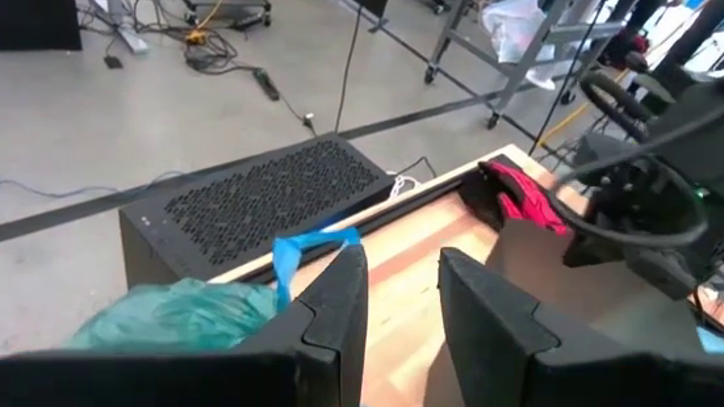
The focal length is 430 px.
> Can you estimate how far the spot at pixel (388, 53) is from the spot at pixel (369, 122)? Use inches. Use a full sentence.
The distance of the spot at pixel (369, 122) from the spot at pixel (388, 53) is about 42.1 inches.
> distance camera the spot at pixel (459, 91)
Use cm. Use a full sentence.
The spot at pixel (459, 91) is at a depth of 312.3 centimetres.
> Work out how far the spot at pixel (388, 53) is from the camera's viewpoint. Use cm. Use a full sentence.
From the viewpoint of this photo, the spot at pixel (388, 53) is 324.8 centimetres away.
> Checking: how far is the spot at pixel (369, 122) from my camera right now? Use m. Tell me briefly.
The depth of the spot at pixel (369, 122) is 2.447 metres.
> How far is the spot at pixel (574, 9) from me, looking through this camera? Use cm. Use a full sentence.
From the viewpoint of this photo, the spot at pixel (574, 9) is 257.8 centimetres away.
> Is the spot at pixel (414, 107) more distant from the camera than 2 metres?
Yep
